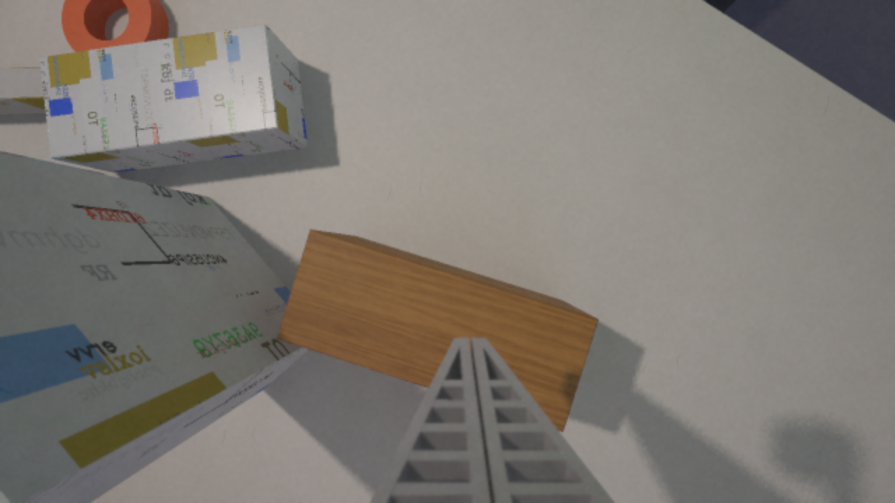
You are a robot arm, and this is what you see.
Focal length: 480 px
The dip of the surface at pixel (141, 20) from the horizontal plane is 0 degrees.
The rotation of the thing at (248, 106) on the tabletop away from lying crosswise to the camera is 7 degrees.
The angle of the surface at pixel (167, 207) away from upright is 0 degrees.
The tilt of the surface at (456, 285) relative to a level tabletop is 1 degree.
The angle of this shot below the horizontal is 87 degrees.
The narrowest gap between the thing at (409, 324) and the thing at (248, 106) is 0.07 m.
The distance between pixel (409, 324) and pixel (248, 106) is 0.17 m.
